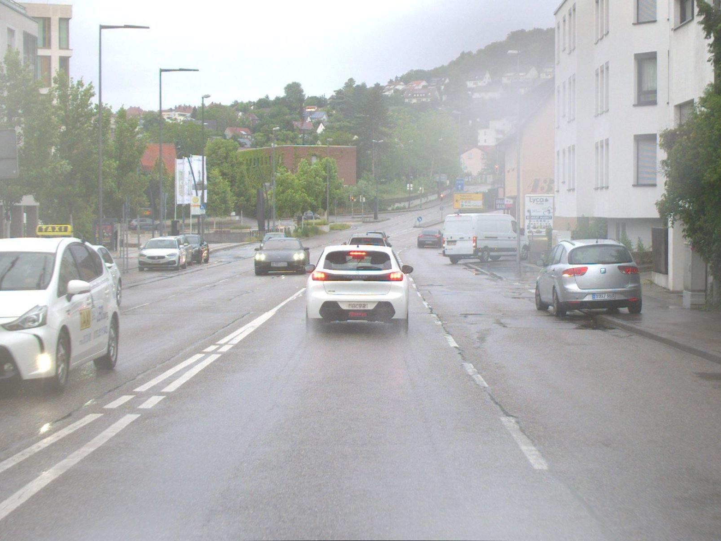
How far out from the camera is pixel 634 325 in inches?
1085

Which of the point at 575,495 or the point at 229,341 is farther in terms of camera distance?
the point at 229,341

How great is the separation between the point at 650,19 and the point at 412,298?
106 feet

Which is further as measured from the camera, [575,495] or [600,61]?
[600,61]

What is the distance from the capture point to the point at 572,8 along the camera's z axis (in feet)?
220

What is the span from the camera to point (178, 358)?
64.7 feet

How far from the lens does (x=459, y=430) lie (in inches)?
491

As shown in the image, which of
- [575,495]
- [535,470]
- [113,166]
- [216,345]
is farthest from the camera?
[113,166]

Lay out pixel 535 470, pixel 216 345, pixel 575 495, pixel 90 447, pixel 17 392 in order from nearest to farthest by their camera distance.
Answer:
pixel 575 495 → pixel 535 470 → pixel 90 447 → pixel 17 392 → pixel 216 345

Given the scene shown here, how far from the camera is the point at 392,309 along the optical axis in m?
24.3

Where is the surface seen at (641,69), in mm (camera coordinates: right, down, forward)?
(9854, -7023, 54228)

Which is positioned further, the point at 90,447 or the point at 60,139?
the point at 60,139

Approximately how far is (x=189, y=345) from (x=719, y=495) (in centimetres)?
1391

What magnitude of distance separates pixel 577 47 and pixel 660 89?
12.9 m

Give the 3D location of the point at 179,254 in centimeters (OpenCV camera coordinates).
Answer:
(-786, -67, 6704)

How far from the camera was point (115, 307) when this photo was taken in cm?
1774

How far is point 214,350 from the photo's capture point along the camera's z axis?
70.0 ft

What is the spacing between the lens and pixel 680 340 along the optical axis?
23.3 metres

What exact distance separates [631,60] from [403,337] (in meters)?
33.0

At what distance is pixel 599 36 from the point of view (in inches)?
2393

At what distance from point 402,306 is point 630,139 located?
1275 inches

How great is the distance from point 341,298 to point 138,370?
21.8 feet

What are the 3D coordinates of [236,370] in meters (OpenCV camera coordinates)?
(-1.45, 1.17, 18.09)
